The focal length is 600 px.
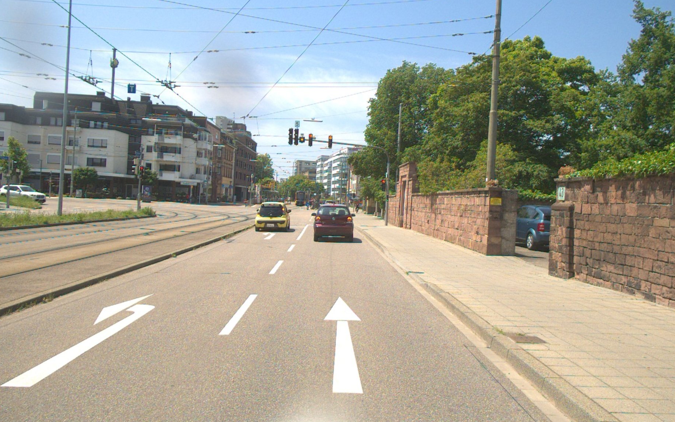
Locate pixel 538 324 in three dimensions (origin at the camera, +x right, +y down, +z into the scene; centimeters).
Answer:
(241, 130, 714)

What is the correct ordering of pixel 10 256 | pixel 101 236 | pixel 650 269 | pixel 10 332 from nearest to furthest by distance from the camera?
pixel 10 332, pixel 650 269, pixel 10 256, pixel 101 236

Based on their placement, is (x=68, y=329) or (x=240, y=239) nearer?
(x=68, y=329)

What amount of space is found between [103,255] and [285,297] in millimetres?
7214

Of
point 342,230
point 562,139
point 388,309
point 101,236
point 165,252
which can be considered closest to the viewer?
point 388,309

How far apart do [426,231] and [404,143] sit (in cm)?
2579

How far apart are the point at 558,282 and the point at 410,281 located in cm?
278

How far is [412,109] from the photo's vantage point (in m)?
51.0

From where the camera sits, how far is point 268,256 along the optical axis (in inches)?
660

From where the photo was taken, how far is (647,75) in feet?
128

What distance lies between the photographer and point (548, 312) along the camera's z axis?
802cm

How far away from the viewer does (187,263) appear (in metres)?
14.5

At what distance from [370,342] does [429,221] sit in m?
21.9

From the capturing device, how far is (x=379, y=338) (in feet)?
22.4

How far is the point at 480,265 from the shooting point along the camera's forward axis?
48.8ft

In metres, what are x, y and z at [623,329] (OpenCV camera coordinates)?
(3.35, 1.32, 6.99)

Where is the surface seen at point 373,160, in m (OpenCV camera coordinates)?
(3.24, -4.35, 53.78)

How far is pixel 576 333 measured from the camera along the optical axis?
6.70m

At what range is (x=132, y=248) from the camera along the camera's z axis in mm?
17027

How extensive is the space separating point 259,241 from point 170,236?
3.30 metres

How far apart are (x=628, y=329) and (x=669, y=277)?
2.69m

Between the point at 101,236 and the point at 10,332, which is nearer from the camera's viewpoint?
the point at 10,332

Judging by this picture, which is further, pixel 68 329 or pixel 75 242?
pixel 75 242
